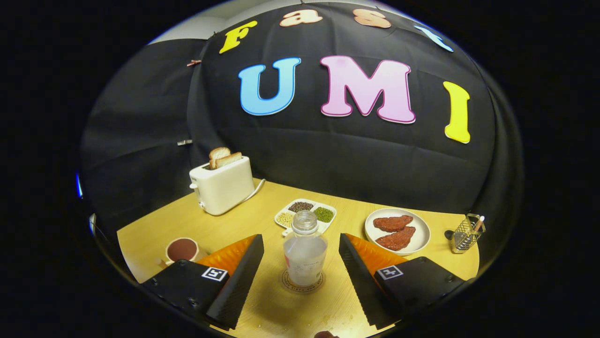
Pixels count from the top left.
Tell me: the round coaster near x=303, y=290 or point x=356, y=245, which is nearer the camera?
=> point x=356, y=245
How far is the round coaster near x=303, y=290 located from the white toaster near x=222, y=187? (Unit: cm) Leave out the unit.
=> 39.4
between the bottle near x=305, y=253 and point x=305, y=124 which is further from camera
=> point x=305, y=124
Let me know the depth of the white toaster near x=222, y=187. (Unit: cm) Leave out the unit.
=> 43.2
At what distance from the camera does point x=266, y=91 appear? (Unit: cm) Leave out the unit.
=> 56.9
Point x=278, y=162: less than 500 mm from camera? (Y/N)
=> N.
